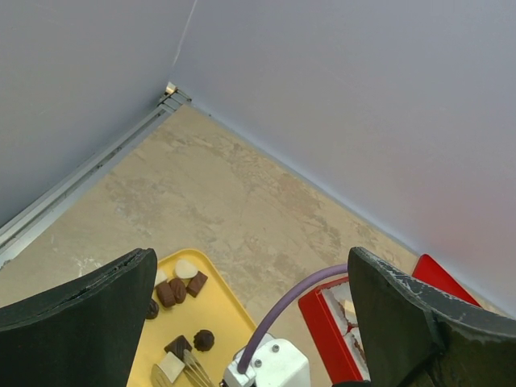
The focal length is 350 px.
Is the tool tip left of the chocolate @ <196, 284>? Write 1 for yes and 0 for no.

0

What is the projected distance from the fingertips to the chocolate @ <196, 284> along the approach direction? Use m.

0.168

how much to nudge the hand left or right for the yellow tray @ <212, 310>
Use m.

0.076 left

What is the depth gap between the gripper fingertips and the yellow tray, along the approach direction only? Use m.

0.139

